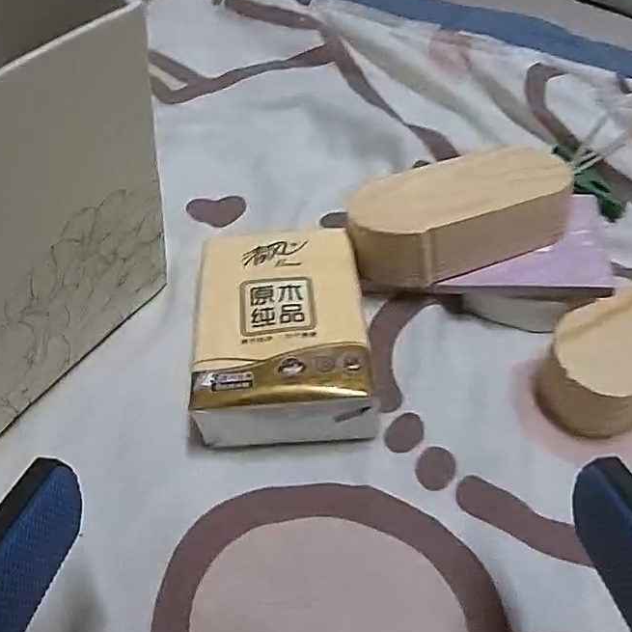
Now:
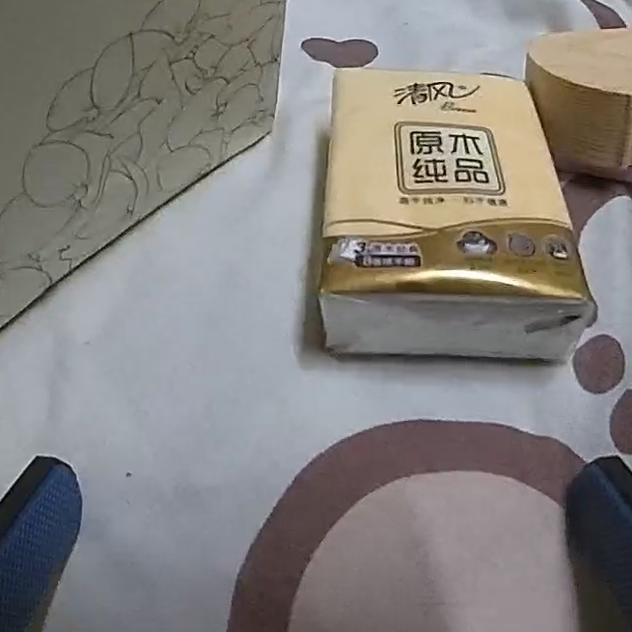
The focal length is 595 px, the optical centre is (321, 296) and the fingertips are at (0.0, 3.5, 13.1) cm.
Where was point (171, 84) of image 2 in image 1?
[84, 273]
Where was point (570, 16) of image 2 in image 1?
[404, 149]
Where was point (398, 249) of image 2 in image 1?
[238, 377]
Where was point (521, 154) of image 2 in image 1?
[332, 294]
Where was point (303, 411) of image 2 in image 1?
[189, 488]
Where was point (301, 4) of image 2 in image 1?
[185, 170]
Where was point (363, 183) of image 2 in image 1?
[216, 332]
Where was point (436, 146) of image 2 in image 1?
[269, 297]
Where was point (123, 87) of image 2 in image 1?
[52, 281]
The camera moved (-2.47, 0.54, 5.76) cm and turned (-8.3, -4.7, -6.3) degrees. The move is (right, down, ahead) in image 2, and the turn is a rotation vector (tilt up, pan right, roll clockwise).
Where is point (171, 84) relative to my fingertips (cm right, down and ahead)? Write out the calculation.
Match in image 1: (84, 273)
Lens distortion: too large to triangulate
Estimated depth ≈ 12.2 cm
Right of the camera ≈ -3.3 cm
Down from the camera ≈ -4.7 cm
From the fingertips = (right, down, depth) - fingertips = (-3.3, -4.7, 12.2) - (0.0, 3.5, 13.1) = (-3.3, -8.2, -0.9) cm
Would closing now pinch that exact spot? no
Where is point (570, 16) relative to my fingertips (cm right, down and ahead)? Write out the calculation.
Match in image 1: (404, 149)
Lens distortion: too large to triangulate
Estimated depth ≈ 19.2 cm
Right of the camera ≈ 9.4 cm
Down from the camera ≈ -10.5 cm
From the fingertips = (right, down, depth) - fingertips = (9.4, -10.5, 19.2) - (0.0, 3.5, 13.1) = (9.4, -14.0, 6.1) cm
Would closing now pinch that exact spot? no
